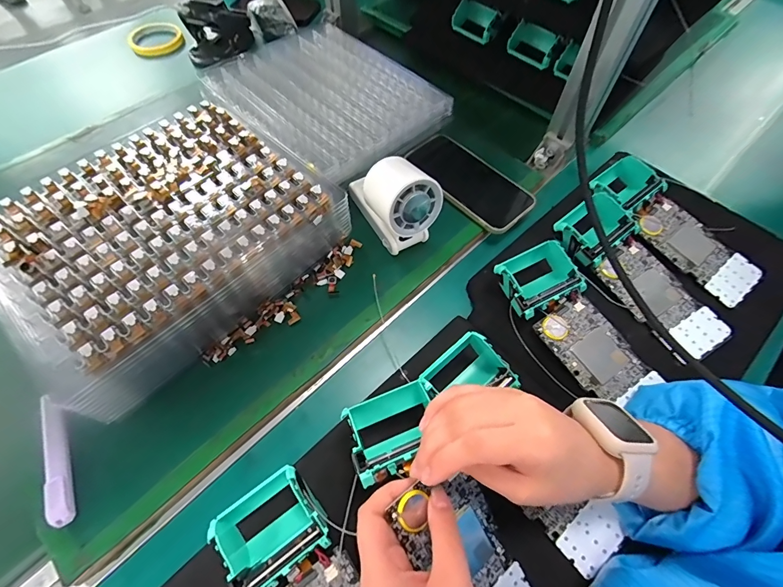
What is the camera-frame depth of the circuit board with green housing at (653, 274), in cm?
38.4
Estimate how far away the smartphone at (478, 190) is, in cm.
46.1
